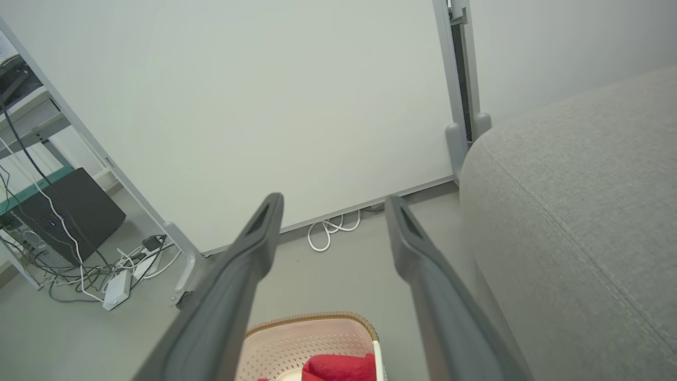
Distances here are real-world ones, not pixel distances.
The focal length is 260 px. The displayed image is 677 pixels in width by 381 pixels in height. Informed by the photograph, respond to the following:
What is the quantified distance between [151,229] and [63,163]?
85.1 centimetres

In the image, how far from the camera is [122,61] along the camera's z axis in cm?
61.2

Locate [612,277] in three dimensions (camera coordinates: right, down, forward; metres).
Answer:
(0.212, 0.068, 0.185)

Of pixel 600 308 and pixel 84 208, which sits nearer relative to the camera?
pixel 600 308

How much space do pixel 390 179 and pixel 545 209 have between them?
536 mm

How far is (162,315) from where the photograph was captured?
86.5 cm

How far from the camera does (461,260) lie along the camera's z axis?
2.077ft

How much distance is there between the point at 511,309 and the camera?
0.34m

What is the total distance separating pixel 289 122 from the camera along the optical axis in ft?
2.29

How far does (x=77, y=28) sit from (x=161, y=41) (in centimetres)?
20.4

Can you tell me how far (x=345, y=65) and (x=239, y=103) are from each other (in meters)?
0.29

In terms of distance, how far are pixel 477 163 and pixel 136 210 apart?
2.41 meters

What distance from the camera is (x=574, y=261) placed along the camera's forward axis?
21.6cm

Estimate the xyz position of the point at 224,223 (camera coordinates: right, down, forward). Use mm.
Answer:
(-380, 117, 880)

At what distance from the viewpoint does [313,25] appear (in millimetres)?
580

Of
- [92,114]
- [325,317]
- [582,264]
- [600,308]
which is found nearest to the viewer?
[600,308]

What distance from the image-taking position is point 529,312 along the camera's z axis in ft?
0.92

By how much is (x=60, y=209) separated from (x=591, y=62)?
2.42 m

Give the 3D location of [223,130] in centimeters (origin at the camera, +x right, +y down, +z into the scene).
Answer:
(-30.9, -15.8, 70.8)

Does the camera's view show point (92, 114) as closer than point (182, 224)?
Yes

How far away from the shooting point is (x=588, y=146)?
275mm

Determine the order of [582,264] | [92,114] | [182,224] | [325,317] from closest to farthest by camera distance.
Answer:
[582,264]
[325,317]
[92,114]
[182,224]

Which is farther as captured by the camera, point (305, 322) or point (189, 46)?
point (189, 46)
